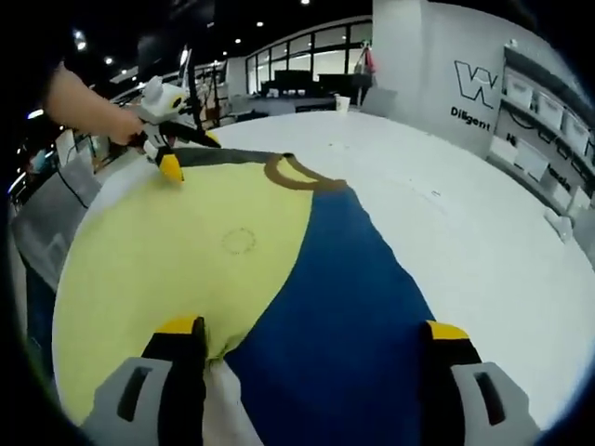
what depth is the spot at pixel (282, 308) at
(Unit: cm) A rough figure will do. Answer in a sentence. The depth of the spot at pixel (282, 308) is 12 cm.
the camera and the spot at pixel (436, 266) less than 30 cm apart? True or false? true
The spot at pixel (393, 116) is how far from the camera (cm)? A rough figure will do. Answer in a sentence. The distance from the camera to the spot at pixel (393, 116) is 192 cm.
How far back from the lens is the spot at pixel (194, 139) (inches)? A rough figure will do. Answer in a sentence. The camera sees the spot at pixel (194, 139) at a depth of 12 in.
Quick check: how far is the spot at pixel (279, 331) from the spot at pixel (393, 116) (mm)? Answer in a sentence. Taking depth into account, the spot at pixel (279, 331) and the spot at pixel (393, 116) are 2556 mm apart.
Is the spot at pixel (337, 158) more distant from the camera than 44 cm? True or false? false
